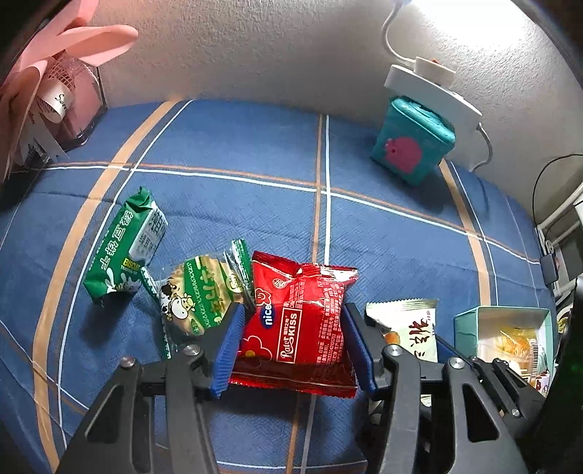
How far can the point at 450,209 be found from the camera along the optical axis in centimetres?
23.3

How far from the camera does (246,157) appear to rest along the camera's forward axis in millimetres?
206

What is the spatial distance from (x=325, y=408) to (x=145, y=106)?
430 mm

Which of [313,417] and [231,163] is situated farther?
[231,163]

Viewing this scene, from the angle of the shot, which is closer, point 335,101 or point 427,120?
point 427,120

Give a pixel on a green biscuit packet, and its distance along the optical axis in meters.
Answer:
(123, 248), 0.106 meters

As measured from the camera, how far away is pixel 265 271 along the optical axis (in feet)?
0.43

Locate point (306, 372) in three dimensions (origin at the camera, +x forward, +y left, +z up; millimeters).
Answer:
(99, -8, -60)

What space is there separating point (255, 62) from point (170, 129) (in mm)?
139

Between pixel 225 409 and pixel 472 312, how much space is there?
20.8 centimetres

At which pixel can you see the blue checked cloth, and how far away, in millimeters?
(254, 204), 181 millimeters

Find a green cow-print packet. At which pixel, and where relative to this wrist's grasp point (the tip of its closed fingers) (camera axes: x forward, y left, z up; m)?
(196, 295), offset (-0.008, 0.055, 0.008)

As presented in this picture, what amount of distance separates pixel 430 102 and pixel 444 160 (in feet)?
0.58

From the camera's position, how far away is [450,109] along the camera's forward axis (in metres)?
0.16

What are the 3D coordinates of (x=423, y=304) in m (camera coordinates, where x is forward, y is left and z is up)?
(0.147, -0.102, -0.041)

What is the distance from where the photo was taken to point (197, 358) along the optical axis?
6.9 centimetres

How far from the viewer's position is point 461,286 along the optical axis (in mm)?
182

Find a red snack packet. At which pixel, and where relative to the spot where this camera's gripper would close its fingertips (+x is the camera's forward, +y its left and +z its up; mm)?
(299,321), offset (-28, -4, 1)

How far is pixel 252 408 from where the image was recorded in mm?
114

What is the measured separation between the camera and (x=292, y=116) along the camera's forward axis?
255mm
